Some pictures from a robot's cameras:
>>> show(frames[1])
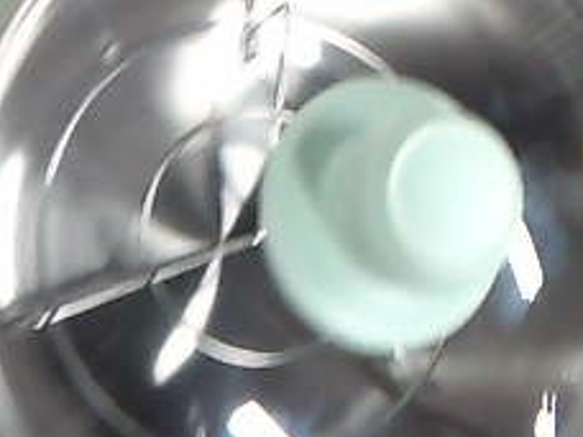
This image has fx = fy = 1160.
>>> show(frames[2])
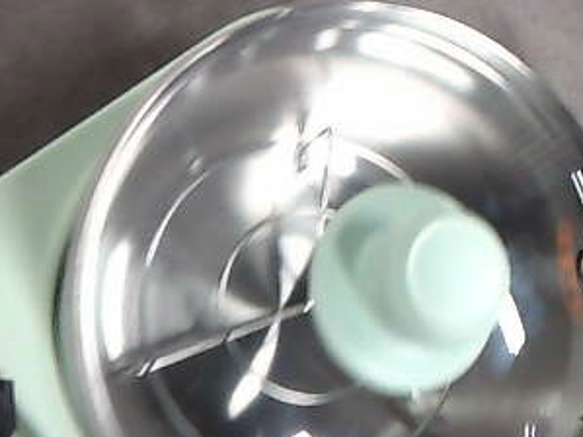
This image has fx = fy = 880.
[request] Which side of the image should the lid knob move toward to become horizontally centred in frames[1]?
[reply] left
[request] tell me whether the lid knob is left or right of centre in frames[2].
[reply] right
